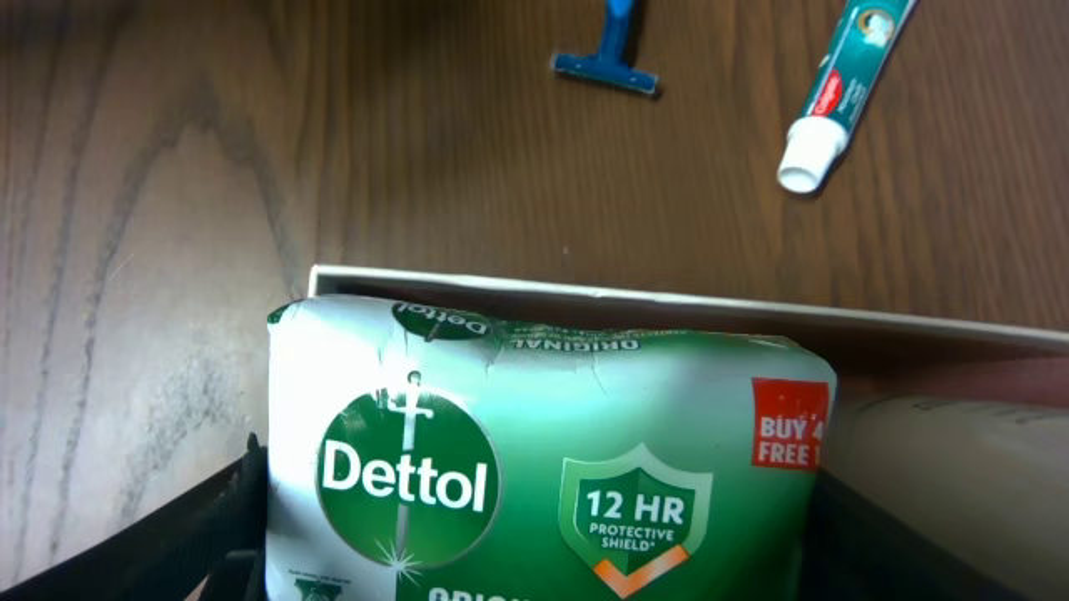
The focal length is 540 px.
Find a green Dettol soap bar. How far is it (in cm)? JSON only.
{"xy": [521, 461], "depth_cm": 7.5}
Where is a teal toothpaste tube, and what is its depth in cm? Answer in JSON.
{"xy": [822, 127], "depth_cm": 20.5}
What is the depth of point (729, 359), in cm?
7.9
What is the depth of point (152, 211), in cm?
19.5
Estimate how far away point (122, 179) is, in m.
0.196
